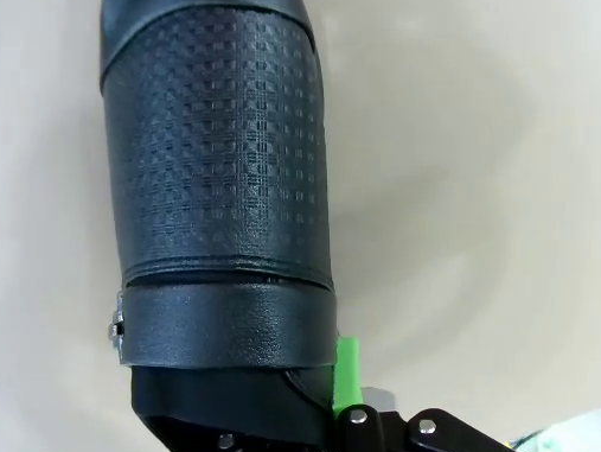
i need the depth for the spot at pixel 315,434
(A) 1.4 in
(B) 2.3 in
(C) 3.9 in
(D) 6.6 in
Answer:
(C) 3.9 in
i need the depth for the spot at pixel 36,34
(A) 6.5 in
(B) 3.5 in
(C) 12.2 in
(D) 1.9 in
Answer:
(A) 6.5 in
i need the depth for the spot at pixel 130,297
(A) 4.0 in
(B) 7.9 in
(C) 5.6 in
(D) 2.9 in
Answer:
(A) 4.0 in
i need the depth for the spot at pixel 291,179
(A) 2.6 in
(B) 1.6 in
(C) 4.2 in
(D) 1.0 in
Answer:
(C) 4.2 in
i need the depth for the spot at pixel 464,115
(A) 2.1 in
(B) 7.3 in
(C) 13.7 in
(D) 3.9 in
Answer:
(B) 7.3 in
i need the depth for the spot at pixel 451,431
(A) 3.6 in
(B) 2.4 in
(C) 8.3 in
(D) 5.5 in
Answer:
(A) 3.6 in
